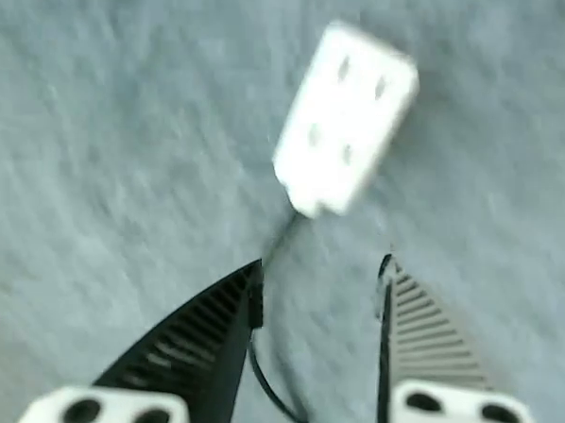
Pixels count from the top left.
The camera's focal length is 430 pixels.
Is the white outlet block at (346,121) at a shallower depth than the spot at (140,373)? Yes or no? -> No.
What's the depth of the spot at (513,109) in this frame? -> About 13.9 cm.
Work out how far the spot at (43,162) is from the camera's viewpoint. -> About 17.6 cm.
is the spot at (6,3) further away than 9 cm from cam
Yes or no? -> Yes.
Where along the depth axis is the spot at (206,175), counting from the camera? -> About 16.6 cm.
